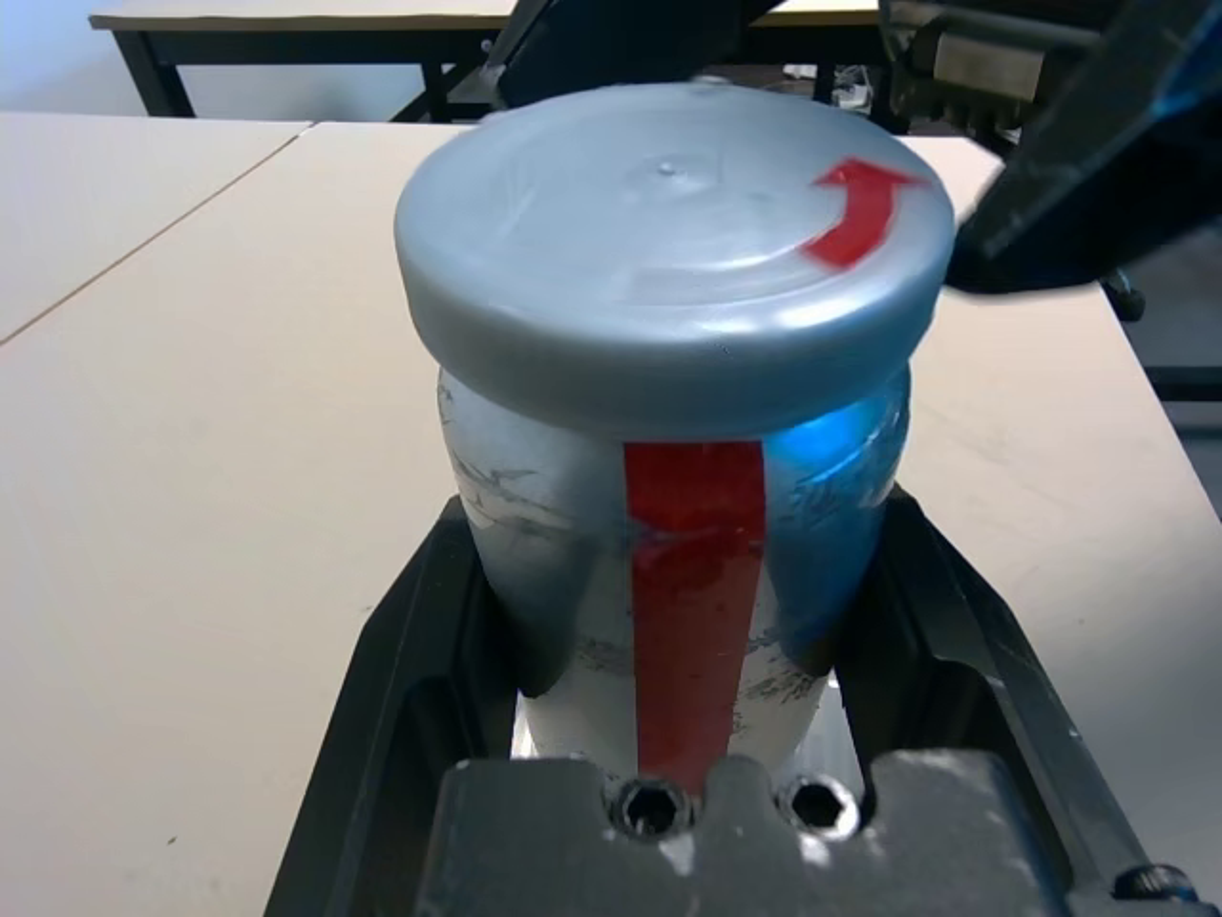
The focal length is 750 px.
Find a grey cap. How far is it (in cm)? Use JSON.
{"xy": [690, 258], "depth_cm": 7.0}
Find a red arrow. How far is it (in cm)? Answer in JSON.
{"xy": [871, 186], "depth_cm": 7.8}
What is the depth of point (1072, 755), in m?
0.074
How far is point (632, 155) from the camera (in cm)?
8.3
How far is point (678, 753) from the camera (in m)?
0.108
